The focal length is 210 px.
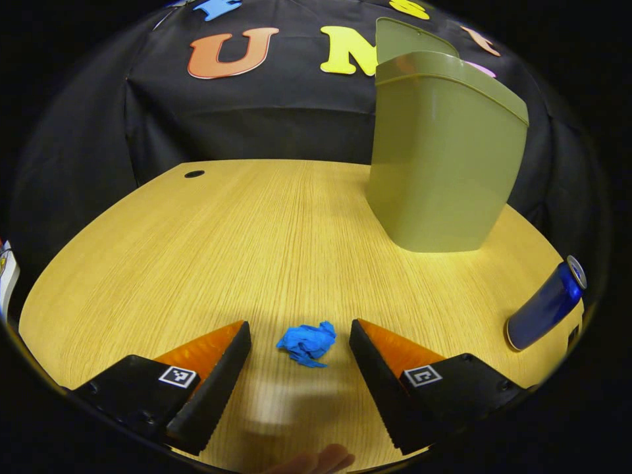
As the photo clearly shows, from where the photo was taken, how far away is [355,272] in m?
0.205

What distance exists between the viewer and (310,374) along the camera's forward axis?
118 millimetres

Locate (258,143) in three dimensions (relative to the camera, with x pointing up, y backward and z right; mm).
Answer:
(331, -574, -173)

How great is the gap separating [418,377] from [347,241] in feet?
0.638

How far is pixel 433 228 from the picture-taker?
0.227 m

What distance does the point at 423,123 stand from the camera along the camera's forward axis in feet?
0.515

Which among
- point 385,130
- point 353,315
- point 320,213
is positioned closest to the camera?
point 353,315

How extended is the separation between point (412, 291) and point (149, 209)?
0.419 meters

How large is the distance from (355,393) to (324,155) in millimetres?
653

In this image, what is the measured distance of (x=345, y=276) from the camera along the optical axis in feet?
0.655

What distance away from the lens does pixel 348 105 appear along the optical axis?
0.510 meters

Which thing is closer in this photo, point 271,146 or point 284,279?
point 284,279

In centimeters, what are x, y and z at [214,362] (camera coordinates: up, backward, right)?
(-7.5, -8.3, -5.3)

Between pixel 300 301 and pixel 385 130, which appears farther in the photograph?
pixel 385 130

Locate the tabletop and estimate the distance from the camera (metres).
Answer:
(253,244), 0.231 metres

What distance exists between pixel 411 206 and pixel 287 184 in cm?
24.4

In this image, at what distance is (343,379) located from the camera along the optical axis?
11.5 cm

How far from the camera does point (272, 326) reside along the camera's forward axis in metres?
0.148
